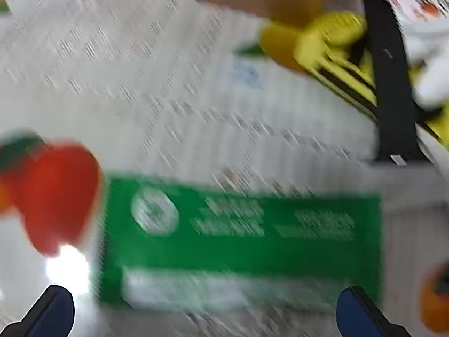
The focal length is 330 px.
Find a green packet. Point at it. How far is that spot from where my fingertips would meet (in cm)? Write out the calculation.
Where the fingertips would meet: pixel (205, 282), depth ~ 13.1 cm
Green packet: pixel (179, 246), depth ~ 13.5 cm
Ahead = object depth - fingertip depth = 13.5 - 13.1 = 0.4 cm
Right of the fingertips ~ -1.1 cm
Down from the fingertips ~ -1.4 cm
Distance = sqrt(ahead**2 + right**2 + down**2) = sqrt(0.4**2 + (-1.1)**2 + (-1.4)**2) = 1.8 cm
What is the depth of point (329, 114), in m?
0.16
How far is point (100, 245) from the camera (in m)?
0.13
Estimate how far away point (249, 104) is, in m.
0.16
